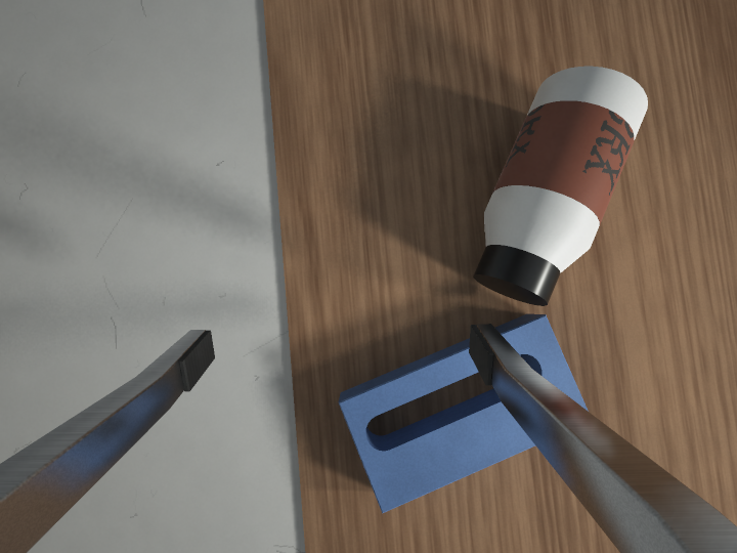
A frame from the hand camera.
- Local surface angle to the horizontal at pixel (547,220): 28°
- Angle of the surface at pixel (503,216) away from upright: 28°
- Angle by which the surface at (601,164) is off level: 17°
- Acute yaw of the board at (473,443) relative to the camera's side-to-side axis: 22°
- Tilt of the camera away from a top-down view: 5°
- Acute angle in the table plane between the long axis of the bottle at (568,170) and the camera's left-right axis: 65°
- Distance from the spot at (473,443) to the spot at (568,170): 11 centimetres
